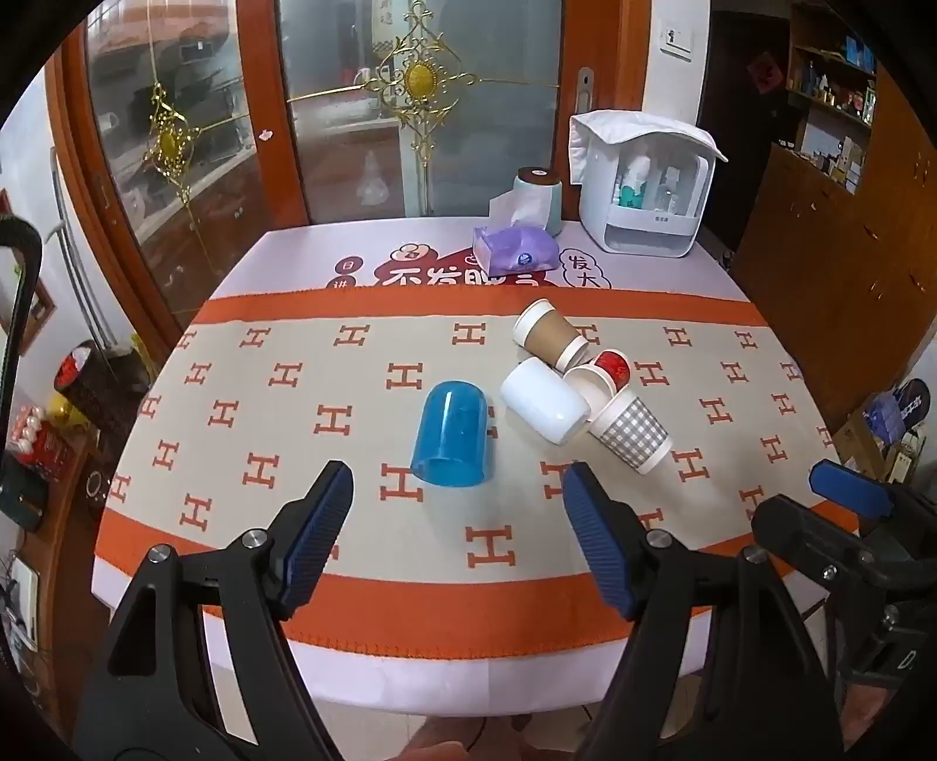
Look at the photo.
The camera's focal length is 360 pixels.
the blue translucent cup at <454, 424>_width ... 71mm
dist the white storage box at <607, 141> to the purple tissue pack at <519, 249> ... 272mm
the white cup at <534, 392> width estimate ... 62mm
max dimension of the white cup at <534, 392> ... 102mm
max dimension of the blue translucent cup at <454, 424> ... 115mm
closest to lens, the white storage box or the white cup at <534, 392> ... The white cup
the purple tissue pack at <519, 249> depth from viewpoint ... 614mm
